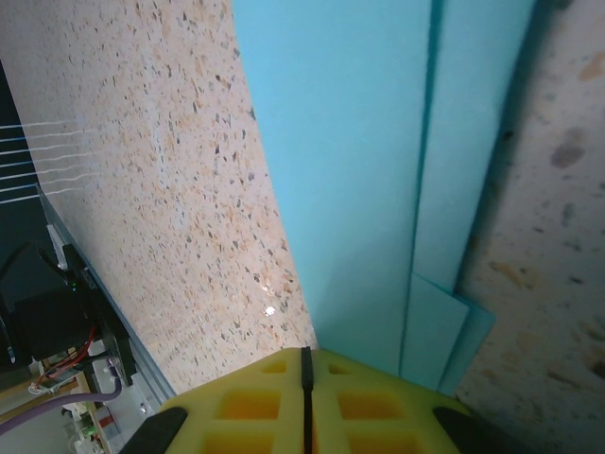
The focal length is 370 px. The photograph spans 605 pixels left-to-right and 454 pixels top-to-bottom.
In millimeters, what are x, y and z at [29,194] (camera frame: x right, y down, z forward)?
(-435, -58, 581)

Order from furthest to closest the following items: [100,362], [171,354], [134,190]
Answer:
1. [100,362]
2. [171,354]
3. [134,190]

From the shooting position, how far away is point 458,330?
0.060 metres

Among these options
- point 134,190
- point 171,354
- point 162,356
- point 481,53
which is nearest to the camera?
point 481,53

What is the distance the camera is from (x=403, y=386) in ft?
0.226

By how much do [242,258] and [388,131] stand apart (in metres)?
0.066

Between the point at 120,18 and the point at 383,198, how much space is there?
0.412 feet

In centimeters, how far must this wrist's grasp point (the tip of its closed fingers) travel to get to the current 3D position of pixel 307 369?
1.8

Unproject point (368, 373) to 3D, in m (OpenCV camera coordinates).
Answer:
(0.013, 0.029, 0.074)

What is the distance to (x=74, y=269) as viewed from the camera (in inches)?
16.42

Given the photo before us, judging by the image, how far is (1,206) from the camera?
1.846ft

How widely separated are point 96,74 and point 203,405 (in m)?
0.169

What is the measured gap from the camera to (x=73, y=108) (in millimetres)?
230

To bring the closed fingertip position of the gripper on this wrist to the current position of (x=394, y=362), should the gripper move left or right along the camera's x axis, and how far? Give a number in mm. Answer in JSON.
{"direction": "right", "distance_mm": 17}

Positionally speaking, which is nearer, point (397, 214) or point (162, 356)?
point (397, 214)

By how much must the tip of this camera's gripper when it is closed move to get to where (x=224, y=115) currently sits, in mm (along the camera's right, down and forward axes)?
(-22, -65, 3)

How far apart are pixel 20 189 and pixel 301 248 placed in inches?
25.91

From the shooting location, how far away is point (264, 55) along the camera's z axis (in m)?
0.077

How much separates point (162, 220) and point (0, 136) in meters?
0.531

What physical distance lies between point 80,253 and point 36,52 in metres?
0.216

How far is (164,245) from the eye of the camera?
16.7cm

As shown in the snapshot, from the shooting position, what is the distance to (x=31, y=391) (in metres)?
0.346

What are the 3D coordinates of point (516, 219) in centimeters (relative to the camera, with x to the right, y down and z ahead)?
(2.8, -0.1, 4.9)

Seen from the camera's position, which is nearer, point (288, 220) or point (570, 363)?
point (570, 363)

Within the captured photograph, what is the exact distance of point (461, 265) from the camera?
57 millimetres

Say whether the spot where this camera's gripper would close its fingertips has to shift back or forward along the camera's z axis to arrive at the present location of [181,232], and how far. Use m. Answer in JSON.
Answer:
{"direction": "forward", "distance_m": 0.053}

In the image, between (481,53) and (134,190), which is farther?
(134,190)
